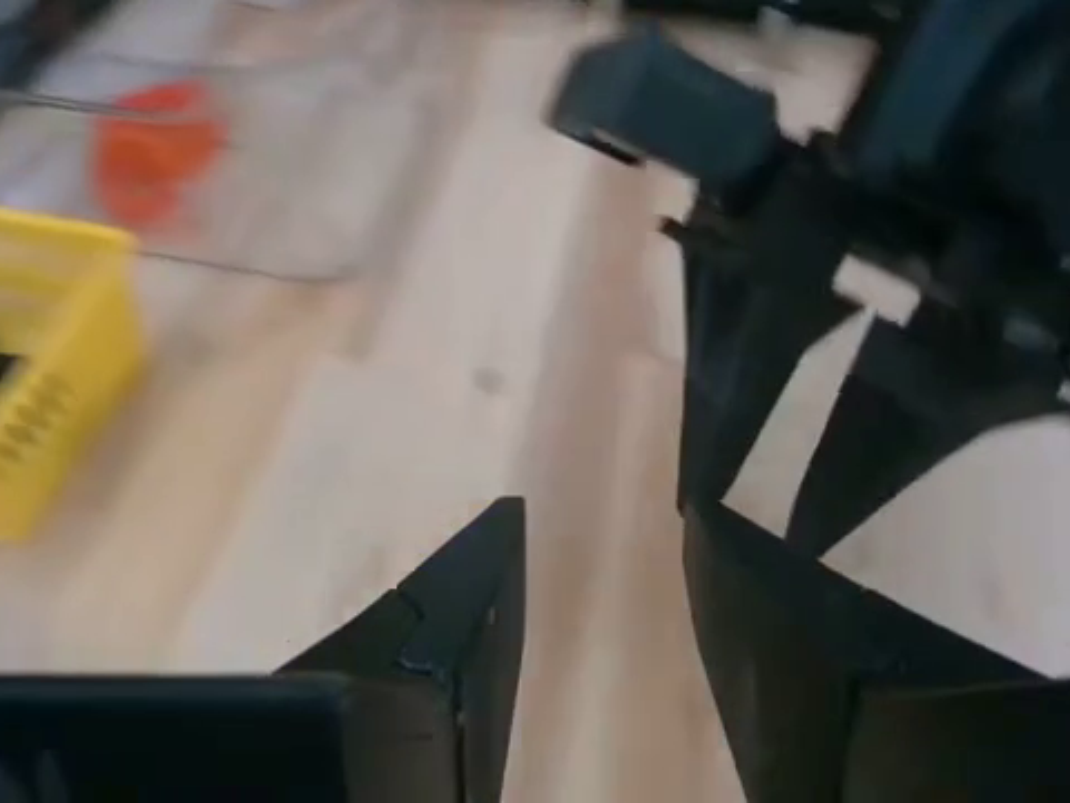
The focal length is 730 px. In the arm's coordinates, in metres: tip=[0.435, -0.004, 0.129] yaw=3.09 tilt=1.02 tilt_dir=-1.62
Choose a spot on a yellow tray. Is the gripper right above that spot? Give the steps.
Yellow tray: at (21, 271)
Going straight down, the gripper lands at: (585, 755)
Offset right in the image ≈ -0.213 m
Offset up in the image ≈ 0.161 m
Image right, in the arm's axes = (cos(yaw), sin(yaw)) = (cos(3.09), sin(3.09)) = (-0.999, 0.052)
Image up, in the arm's axes = (-sin(yaw), cos(yaw)) = (-0.052, -0.999)
Move = offset right × image right + offset up × image up = -0.213 × (-0.999, 0.052) + 0.161 × (-0.052, -0.999) = (0.204, -0.172) m
Goal = tip + move = (0.435, -0.004) + (0.204, -0.172) = (0.639, -0.176) m
Length of the move = √(0.204² + (-0.172)²) = 0.267 m
Lined up (within 0.02 m)? 0.267 ≥ 0.02, so no
